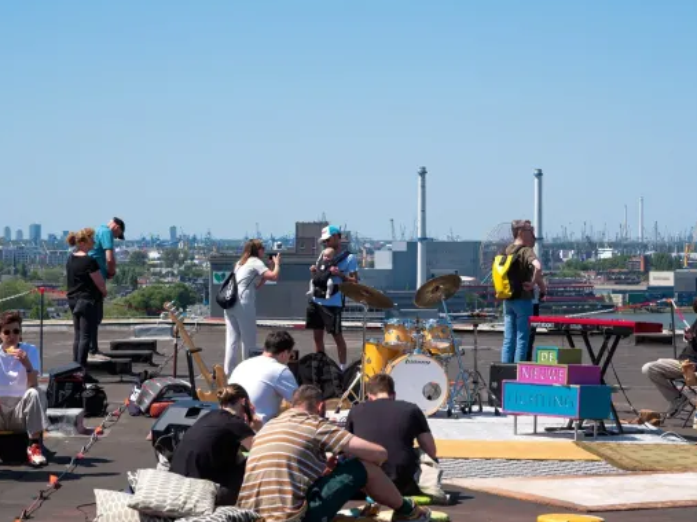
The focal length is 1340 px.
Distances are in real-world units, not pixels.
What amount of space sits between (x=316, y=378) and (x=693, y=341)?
3.64 m

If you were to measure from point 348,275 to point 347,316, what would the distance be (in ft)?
13.9

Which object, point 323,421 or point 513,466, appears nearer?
point 323,421

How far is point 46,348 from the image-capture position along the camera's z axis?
2200 centimetres

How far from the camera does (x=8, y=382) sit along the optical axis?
10210 millimetres

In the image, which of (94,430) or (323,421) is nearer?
(323,421)

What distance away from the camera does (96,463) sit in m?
10.5

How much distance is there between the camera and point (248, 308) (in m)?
13.7

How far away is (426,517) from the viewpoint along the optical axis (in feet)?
27.0

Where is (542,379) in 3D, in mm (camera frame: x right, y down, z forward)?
(1740, 1068, 11989)

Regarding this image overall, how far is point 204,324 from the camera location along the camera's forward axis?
27362 mm

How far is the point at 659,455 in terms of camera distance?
11.2 meters

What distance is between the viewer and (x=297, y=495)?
25.4 ft

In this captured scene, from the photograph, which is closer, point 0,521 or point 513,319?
point 0,521

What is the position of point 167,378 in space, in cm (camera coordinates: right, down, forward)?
(-209, 135, 1544)

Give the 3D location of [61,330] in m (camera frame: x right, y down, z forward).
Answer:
(-5.78, 1.40, 27.01)

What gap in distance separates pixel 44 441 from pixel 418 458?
4.20 metres

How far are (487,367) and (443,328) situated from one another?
5.61m

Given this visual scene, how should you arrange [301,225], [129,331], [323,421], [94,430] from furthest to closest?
[301,225] > [129,331] > [94,430] > [323,421]

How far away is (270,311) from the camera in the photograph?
207ft

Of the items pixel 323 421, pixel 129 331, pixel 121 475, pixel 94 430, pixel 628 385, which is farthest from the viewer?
pixel 129 331

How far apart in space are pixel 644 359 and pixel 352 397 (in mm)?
8233

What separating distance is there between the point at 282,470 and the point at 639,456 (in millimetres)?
4380
